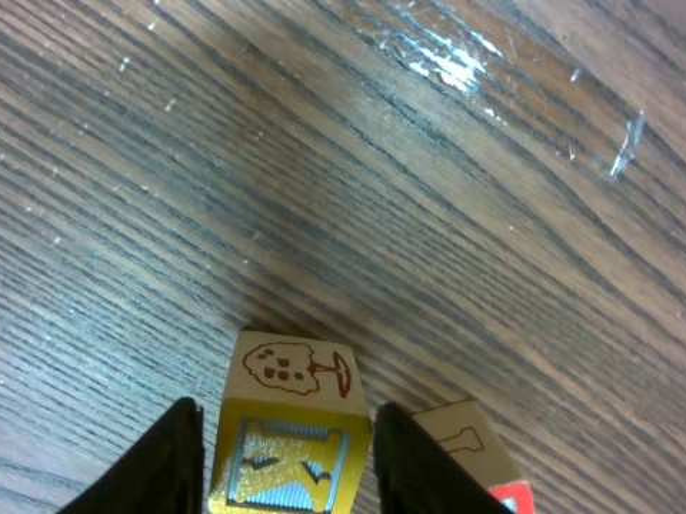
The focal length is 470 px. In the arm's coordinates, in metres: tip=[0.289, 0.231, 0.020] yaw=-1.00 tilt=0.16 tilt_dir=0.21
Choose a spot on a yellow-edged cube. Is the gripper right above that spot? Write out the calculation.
Yellow-edged cube: at (293, 441)
Going straight down, the gripper lands at: (299, 425)
Gap right in the picture ≈ -0.001 m
Gap up in the picture ≈ -0.002 m
Picture right, in the arm's axes = (cos(yaw), sin(yaw)) = (cos(-1.00), sin(-1.00)) = (0.540, -0.841)
Picture up, in the arm's axes = (-sin(yaw), cos(yaw)) = (0.841, 0.540)
Move = gap right × picture right + gap up × picture up = -0.001 × (0.540, -0.841) + (-0.002) × (0.841, 0.540) = (-0.002, 0.000) m
Goal = tip + move = (0.289, 0.231) + (-0.002, 0.000) = (0.287, 0.231) m
Length of the move = √((-0.002)² + 0.000²) = 0.002 m
Lined up (within 0.02 m)? 0.002 < 0.02, so yes
